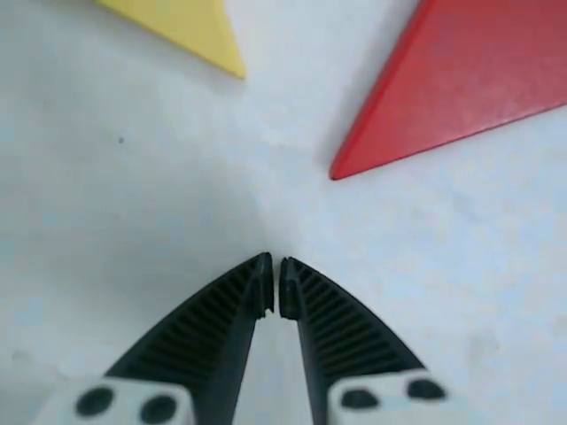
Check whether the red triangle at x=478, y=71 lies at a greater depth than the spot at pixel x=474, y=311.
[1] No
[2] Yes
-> 1
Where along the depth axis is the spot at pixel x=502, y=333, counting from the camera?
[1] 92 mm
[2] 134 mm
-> 2
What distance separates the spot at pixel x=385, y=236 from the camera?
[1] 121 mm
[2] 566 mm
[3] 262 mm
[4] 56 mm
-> 1
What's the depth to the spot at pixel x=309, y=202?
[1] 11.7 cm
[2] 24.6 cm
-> 1
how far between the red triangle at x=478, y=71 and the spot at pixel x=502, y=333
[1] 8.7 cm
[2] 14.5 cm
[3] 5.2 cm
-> 1
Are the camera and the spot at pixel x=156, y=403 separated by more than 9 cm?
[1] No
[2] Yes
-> 1
